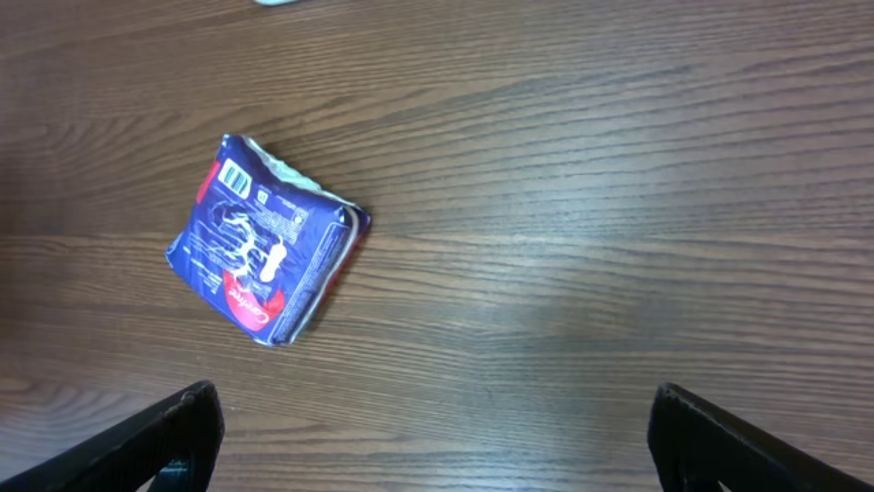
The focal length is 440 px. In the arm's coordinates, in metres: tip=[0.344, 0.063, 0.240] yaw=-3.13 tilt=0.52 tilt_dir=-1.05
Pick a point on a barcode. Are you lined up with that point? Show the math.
Barcode: at (235, 176)
Spot straight below the gripper: (523, 296)
Offset right in the picture ≈ -0.215 m
Offset up in the picture ≈ 0.090 m
Picture right, in the arm's axes = (cos(yaw), sin(yaw)) = (cos(-3.13), sin(-3.13)) = (-1.000, -0.012)
Picture up, in the arm's axes = (-sin(yaw), cos(yaw)) = (0.012, -1.000)
Move = offset right · picture right + offset up · picture up = -0.215 · (-1.000, -0.012) + 0.090 · (0.012, -1.000) = (0.216, -0.087) m
New position = tip + move = (0.344, 0.063) + (0.216, -0.087) = (0.560, -0.024) m
Length of the move = √(0.216² + (-0.087)²) = 0.233 m
Lined up (within 0.02 m)? 0.233 ≥ 0.02, so no
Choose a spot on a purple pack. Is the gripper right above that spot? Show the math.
Purple pack: at (260, 252)
Spot straight below the gripper: (523, 296)
Offset right in the picture ≈ -0.192 m
Offset up in the picture ≈ 0.032 m
Picture right, in the arm's axes = (cos(yaw), sin(yaw)) = (cos(-3.13), sin(-3.13)) = (-1.000, -0.012)
Picture up, in the arm's axes = (-sin(yaw), cos(yaw)) = (0.012, -1.000)
Move = offset right · picture right + offset up · picture up = -0.192 · (-1.000, -0.012) + 0.032 · (0.012, -1.000) = (0.192, -0.030) m
New position = tip + move = (0.344, 0.063) + (0.192, -0.030) = (0.536, 0.033) m
Length of the move = √(0.192² + (-0.030)²) = 0.194 m
Lined up (within 0.02 m)? 0.194 ≥ 0.02, so no
